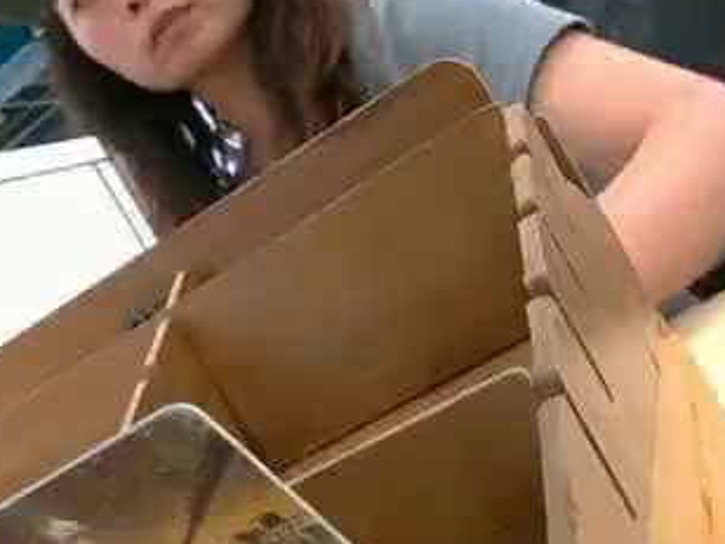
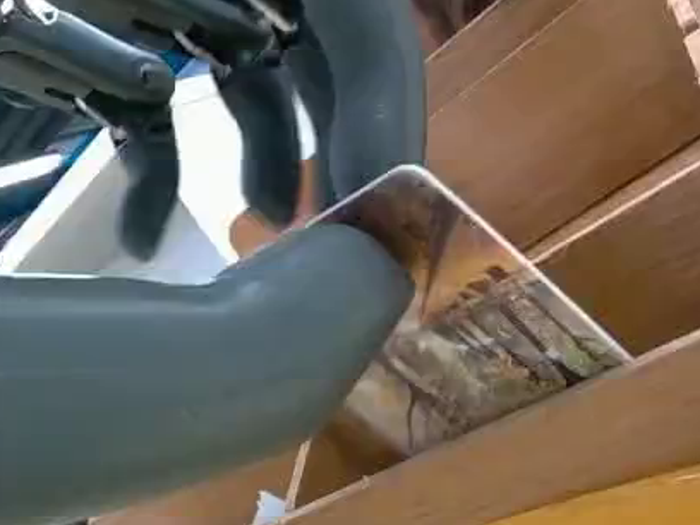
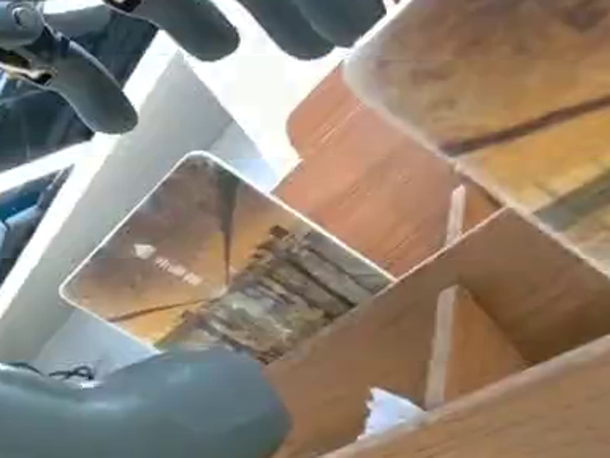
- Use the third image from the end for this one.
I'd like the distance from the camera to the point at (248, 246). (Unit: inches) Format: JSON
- {"answer_in": 10.8}
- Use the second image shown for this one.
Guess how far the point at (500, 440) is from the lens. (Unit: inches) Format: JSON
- {"answer_in": 4.4}
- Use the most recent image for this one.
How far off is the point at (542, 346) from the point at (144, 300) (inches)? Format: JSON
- {"answer_in": 2.8}
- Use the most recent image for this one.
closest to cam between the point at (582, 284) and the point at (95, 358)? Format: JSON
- {"answer": "point at (582, 284)"}
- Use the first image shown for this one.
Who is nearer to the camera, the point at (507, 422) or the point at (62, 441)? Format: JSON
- {"answer": "point at (507, 422)"}
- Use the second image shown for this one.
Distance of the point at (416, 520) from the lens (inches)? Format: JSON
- {"answer_in": 5.0}
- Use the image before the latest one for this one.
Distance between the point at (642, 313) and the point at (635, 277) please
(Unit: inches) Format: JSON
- {"answer_in": 0.3}
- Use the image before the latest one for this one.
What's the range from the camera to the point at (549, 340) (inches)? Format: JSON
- {"answer_in": 4.1}
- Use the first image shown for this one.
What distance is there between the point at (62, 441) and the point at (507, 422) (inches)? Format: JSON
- {"answer_in": 6.1}
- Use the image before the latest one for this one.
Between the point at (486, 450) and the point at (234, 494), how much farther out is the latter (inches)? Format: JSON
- {"answer_in": 3.1}
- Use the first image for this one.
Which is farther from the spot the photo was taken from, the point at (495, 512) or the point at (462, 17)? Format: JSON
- {"answer": "point at (462, 17)"}
